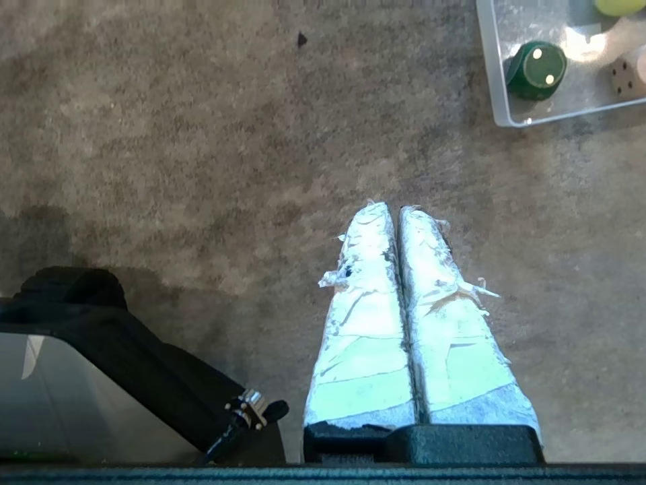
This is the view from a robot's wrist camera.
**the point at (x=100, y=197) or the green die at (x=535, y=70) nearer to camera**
It looks like the green die at (x=535, y=70) is nearer.

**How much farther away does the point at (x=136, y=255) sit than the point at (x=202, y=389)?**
It's 196 mm deeper.

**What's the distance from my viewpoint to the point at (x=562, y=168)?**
That's 510 mm.

